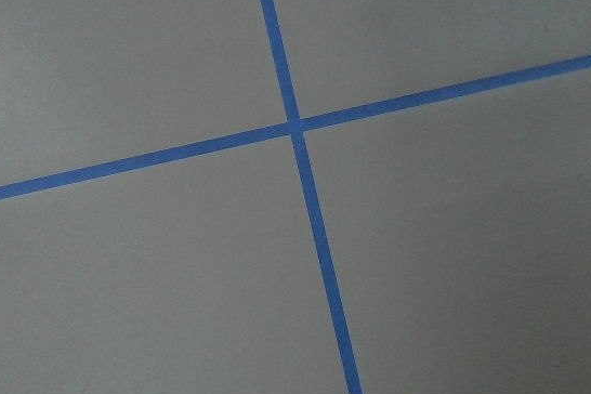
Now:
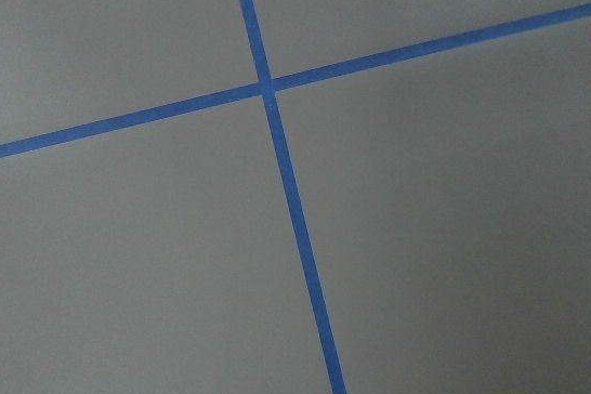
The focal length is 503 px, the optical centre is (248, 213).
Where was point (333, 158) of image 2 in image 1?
[361, 198]
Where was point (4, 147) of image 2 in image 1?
[37, 182]
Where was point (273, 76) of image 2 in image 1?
[302, 117]
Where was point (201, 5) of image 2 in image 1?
[233, 46]
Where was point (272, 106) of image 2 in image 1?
[300, 145]
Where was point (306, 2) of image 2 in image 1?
[336, 44]
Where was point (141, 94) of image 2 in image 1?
[172, 132]
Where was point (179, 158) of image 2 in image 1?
[209, 195]
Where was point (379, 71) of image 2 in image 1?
[407, 113]
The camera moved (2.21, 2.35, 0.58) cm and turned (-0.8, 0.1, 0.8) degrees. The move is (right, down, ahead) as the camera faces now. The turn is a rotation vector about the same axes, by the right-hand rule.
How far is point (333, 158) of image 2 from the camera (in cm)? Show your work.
In image 1: (361, 198)
Lens distortion: small
Without the rotation = (361, 198) rotated by (0.8, -0.1, -0.8) degrees = (360, 189)
Disparity in y = 189 - 158 = 31 px
Pixels from centre = 189 - 213 = -24 px
Depth = (focal length * move down - pixels from centre * move ahead) / disparity = (503 * 2.35 - (-24) * 0.58) / 31 = (1182.05 - (-13.92)) / 31 = 1195.97 / 31 = 38.6 cm
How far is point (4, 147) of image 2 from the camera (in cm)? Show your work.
In image 1: (37, 182)
Lens distortion: small
Without the rotation = (37, 182) rotated by (0.8, -0.1, -0.8) degrees = (35, 178)
Disparity in x = 35 - 4 = 31 px
Pixels from centre = 35 - 248 = -213 px
Depth = (focal length * move right - pixels from centre * move ahead) / disparity = (503 * 2.21 - (-213) * 0.58) / 31 = (1111.63 - (-123.54)) / 31 = 1235.17 / 31 = 39.8 cm
